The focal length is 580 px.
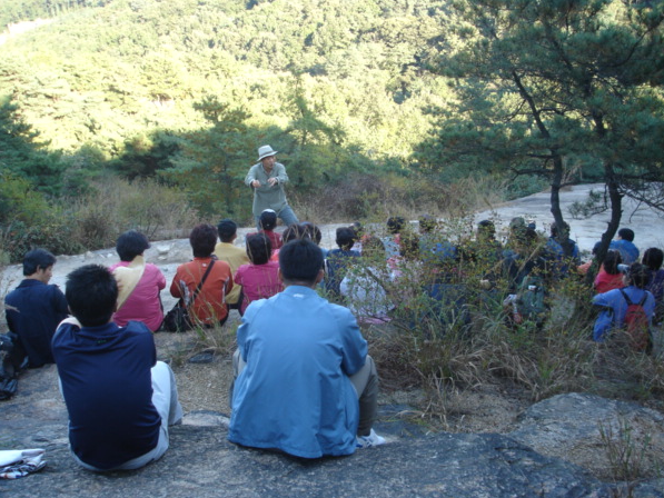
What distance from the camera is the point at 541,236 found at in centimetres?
446

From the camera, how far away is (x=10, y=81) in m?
22.4

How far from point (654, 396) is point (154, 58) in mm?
32385

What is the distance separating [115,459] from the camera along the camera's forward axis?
7.93 feet

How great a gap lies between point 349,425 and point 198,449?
76cm

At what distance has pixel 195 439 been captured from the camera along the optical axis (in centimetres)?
287

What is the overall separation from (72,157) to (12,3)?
62725 millimetres

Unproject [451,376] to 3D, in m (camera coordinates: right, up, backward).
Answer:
(0.77, -0.83, -3.73)

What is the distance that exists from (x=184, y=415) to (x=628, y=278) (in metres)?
3.40

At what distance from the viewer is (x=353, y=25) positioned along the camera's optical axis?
5026 cm

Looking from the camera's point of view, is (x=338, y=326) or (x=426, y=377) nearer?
(x=338, y=326)

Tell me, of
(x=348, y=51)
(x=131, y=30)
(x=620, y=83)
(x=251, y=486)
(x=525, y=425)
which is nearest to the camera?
(x=251, y=486)

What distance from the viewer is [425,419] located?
337 cm

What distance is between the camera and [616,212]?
6186 mm

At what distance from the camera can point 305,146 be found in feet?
47.4

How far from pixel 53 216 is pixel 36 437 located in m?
7.58

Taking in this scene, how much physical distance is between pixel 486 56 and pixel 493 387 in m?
4.12

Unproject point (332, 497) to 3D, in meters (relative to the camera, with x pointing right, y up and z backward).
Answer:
(0.00, -0.97, -2.24)

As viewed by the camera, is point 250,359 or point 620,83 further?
point 620,83

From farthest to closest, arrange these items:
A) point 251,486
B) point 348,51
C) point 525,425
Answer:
1. point 348,51
2. point 525,425
3. point 251,486

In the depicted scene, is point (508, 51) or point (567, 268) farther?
point (508, 51)

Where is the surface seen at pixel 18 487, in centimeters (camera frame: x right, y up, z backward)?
(-127, -97, -233)

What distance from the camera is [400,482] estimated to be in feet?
7.75
